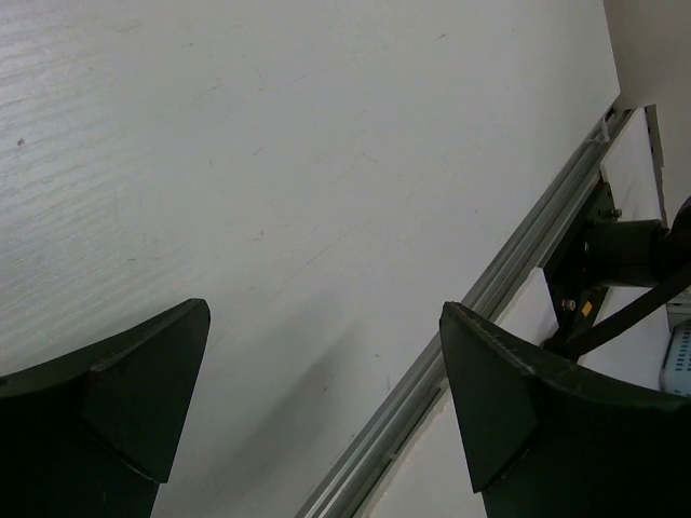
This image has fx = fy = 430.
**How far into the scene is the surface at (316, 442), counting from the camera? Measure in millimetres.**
Approx. 202 mm

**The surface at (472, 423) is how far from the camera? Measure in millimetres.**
Approx. 114 mm

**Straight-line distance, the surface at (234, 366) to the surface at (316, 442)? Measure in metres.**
Approx. 0.061 m

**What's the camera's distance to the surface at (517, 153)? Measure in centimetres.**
Approx. 34.0 cm

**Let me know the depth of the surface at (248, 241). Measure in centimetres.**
Approx. 17.9 cm

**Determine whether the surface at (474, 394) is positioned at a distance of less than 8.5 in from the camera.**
Yep

